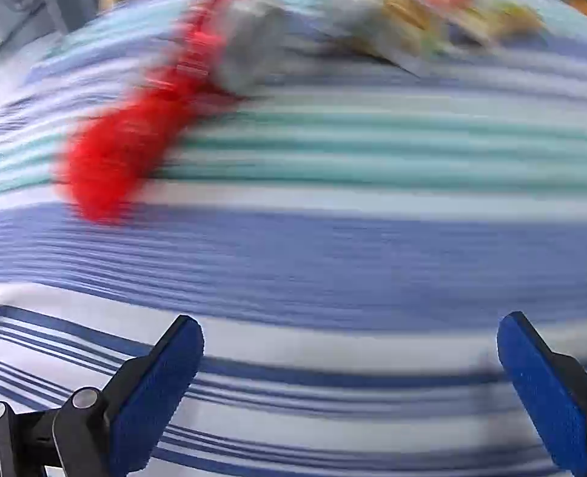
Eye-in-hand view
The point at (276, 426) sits 0.114 m from the camera.
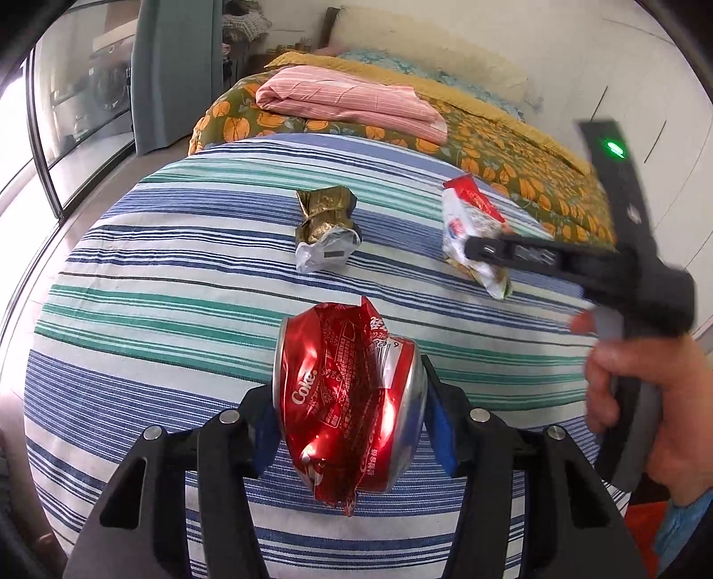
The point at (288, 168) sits 0.282 m from the camera.
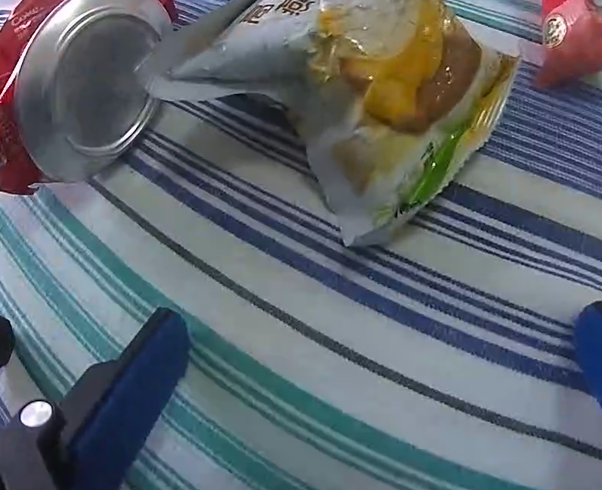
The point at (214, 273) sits 0.129 m from the camera.
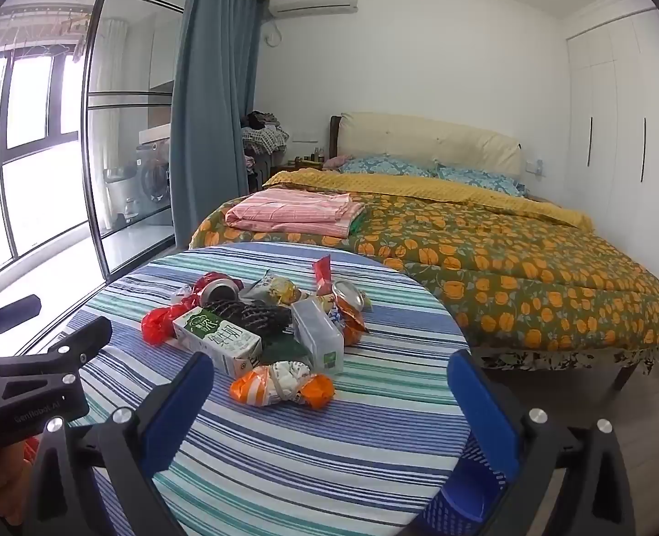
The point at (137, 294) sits 0.441 m from the camera.
